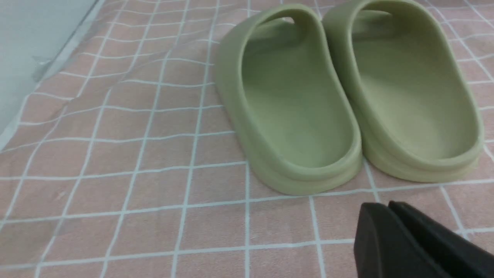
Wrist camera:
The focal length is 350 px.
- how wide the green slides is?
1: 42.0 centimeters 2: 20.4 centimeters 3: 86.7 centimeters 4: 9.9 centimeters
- 4
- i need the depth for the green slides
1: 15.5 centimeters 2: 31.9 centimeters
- 2
